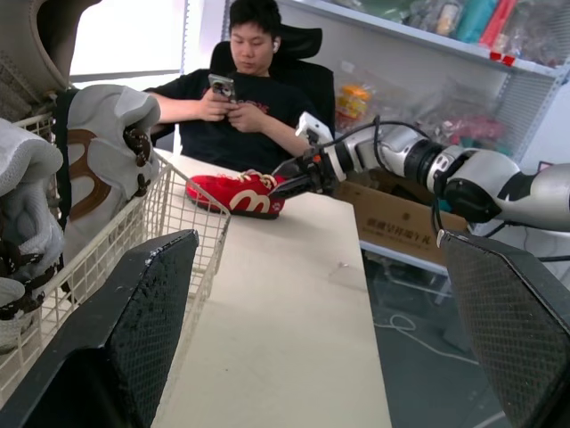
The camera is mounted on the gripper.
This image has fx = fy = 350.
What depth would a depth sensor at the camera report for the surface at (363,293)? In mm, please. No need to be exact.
approximately 480mm
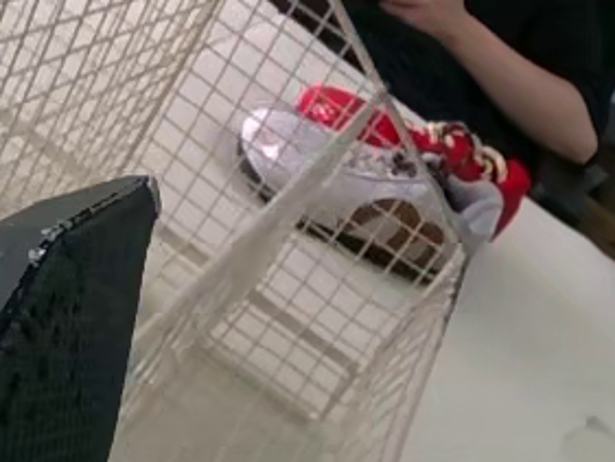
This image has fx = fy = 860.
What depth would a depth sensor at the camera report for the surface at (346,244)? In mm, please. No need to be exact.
approximately 523mm
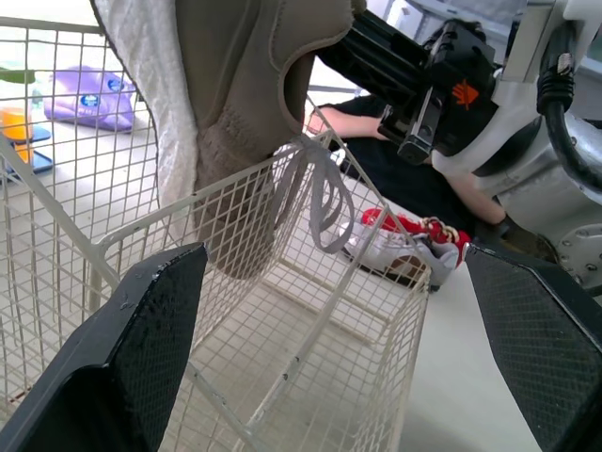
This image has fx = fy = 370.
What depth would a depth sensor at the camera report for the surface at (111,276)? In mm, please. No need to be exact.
approximately 121mm
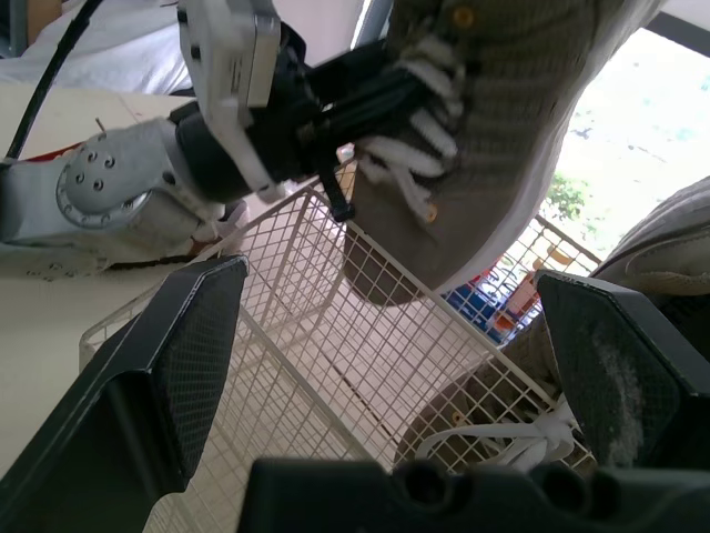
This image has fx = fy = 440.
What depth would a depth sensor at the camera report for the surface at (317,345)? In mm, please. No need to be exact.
approximately 406mm
